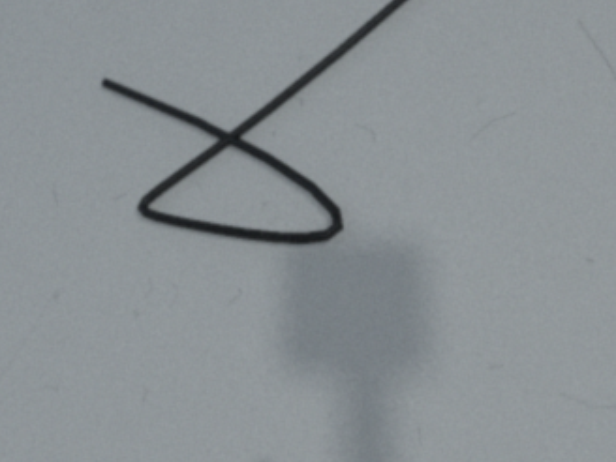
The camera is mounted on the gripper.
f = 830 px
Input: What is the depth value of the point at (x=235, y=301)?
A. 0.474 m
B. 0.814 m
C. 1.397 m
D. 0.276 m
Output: D. 0.276 m
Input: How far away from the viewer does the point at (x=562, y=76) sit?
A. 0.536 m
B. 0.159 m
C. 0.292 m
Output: C. 0.292 m
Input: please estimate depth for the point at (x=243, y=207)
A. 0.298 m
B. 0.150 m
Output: A. 0.298 m
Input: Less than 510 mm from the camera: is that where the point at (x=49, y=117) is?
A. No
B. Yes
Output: B. Yes
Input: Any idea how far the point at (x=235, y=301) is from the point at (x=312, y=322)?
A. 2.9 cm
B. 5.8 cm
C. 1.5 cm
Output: A. 2.9 cm
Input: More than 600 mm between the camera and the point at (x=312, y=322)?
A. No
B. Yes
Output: A. No
